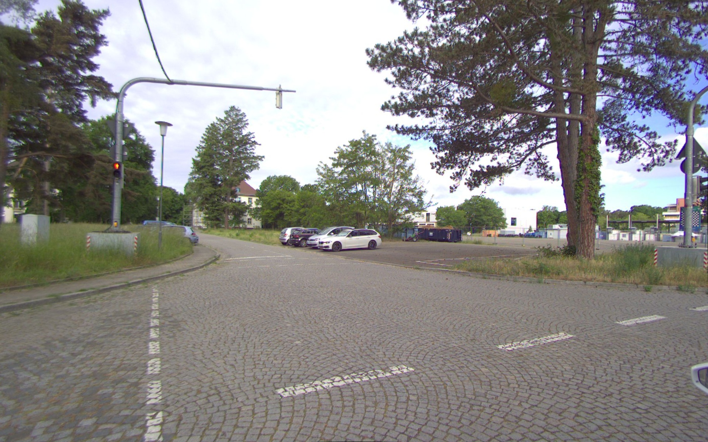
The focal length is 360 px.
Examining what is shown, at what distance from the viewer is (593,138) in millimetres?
14799

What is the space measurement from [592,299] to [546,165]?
1587cm

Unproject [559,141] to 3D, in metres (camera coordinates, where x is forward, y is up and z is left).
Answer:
(16.41, 3.58, -9.17)

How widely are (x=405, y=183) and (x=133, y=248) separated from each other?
96.2ft

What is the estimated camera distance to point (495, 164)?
20.5m

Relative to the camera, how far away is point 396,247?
78.4ft

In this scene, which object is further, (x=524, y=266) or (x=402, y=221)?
(x=402, y=221)

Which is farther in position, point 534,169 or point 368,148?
point 368,148

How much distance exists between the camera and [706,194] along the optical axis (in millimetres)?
38226

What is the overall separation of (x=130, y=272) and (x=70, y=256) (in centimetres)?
155

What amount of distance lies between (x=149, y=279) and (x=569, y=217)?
16791 millimetres

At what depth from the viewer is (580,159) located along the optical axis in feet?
49.3

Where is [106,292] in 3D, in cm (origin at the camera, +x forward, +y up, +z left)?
(819, -150, 564)

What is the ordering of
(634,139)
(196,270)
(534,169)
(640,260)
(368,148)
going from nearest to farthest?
(196,270)
(640,260)
(634,139)
(534,169)
(368,148)

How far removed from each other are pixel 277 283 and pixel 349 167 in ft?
87.5

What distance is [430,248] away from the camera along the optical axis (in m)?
22.7

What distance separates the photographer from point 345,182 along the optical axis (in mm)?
33970

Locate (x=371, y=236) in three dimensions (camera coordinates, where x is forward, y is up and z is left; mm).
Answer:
(25629, -870, -1036)

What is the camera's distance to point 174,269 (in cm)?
1170

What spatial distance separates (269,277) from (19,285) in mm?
5460

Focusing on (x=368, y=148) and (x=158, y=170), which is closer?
(x=158, y=170)

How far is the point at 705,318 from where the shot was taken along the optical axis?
6.38 metres

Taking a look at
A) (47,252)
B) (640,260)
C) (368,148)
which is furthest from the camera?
(368,148)
